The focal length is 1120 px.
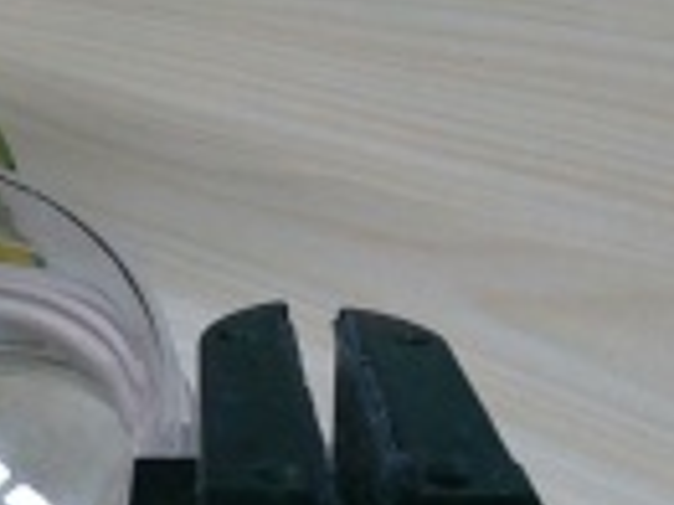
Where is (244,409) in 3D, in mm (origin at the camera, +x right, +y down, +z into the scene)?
(-8, 13, 91)

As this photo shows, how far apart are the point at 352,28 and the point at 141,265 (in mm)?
124

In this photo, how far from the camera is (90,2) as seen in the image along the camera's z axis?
1.336 feet

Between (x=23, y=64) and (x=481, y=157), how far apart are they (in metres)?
0.163

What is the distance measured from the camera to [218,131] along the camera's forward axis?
0.340 metres

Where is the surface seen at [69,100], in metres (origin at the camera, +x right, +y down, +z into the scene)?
(-0.088, -0.049, 0.360)

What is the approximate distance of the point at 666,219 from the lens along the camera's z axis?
29.5 cm

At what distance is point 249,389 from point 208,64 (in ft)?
0.937

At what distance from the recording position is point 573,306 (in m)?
0.273

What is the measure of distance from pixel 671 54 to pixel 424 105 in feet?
0.247

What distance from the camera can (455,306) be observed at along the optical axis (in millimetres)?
276

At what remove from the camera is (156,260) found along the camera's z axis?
298 millimetres

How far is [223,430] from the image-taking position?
87 mm

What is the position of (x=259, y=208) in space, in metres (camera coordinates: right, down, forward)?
(-0.022, -0.012, 0.311)

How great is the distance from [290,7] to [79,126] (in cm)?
8.8

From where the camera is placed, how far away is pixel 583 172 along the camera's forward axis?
1.018 ft

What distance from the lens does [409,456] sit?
8.3 cm

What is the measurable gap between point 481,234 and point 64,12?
0.191m
